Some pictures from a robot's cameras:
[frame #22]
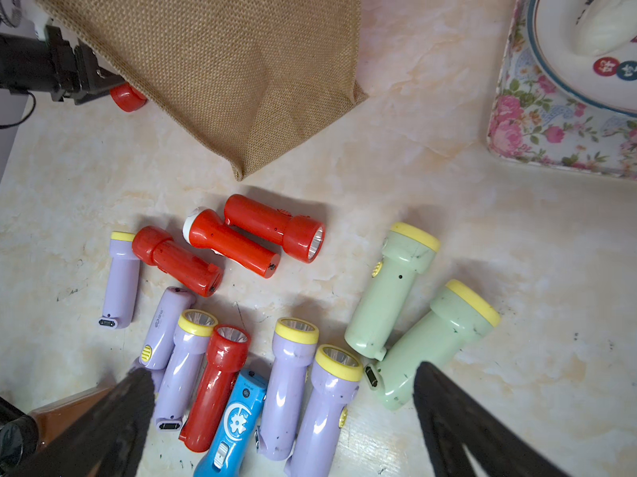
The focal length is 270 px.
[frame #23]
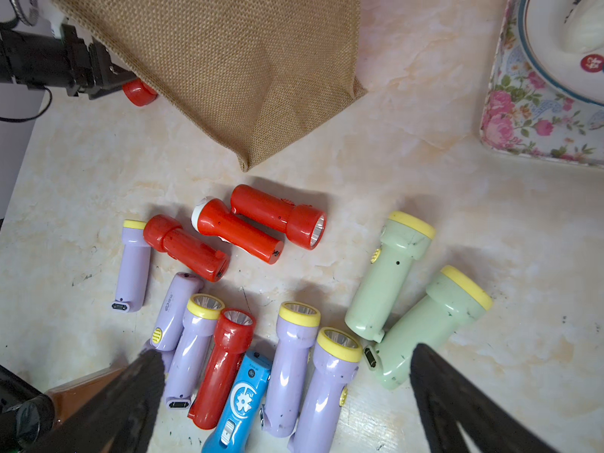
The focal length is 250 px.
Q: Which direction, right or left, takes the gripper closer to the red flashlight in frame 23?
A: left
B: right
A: A
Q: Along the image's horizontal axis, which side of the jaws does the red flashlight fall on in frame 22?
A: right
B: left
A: B
